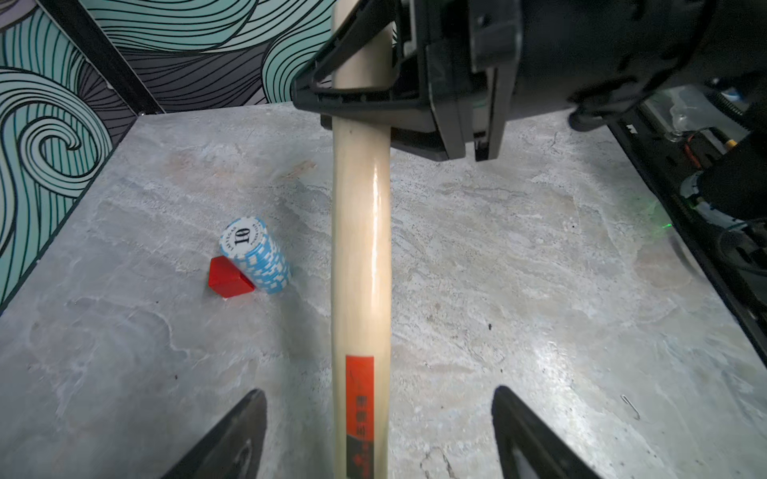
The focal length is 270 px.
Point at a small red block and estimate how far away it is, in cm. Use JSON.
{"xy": [227, 278], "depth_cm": 26.1}
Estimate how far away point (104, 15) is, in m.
0.411
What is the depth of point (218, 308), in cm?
27.6
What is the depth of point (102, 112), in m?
0.445
